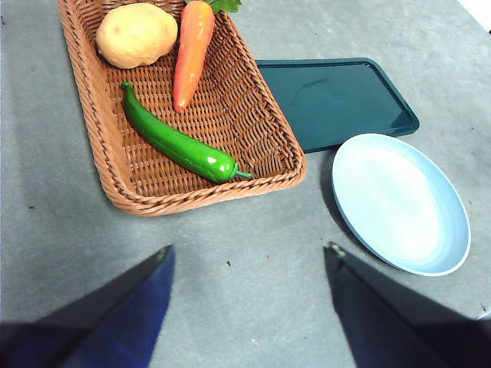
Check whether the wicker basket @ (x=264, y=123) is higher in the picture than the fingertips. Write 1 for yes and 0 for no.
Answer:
1.
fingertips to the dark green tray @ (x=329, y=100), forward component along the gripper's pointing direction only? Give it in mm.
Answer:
About 403 millimeters along the axis.
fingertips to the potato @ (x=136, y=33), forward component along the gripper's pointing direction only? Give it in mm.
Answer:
About 292 millimeters along the axis.
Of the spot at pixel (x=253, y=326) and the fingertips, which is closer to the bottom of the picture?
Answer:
The spot at pixel (x=253, y=326) is closer to the bottom edge than the fingertips.
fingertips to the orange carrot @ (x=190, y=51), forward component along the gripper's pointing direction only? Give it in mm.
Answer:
About 319 millimeters along the axis.
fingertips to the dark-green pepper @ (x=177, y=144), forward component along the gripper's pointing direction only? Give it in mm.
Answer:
About 218 millimeters along the axis.
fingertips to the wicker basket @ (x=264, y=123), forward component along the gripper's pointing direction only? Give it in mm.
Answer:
About 268 millimeters along the axis.
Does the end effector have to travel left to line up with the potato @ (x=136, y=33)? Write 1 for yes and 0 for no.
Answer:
1
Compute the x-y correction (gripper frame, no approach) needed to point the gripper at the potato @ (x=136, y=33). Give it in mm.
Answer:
It's 122 millimeters to the left and 92 millimeters up.
